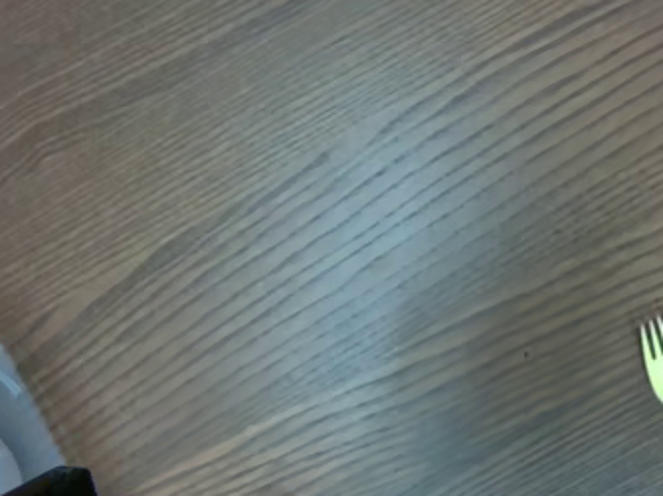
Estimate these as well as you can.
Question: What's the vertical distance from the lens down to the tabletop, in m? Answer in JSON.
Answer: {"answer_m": 0.368}

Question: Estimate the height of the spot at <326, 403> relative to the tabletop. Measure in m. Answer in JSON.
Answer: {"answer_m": 0.000}

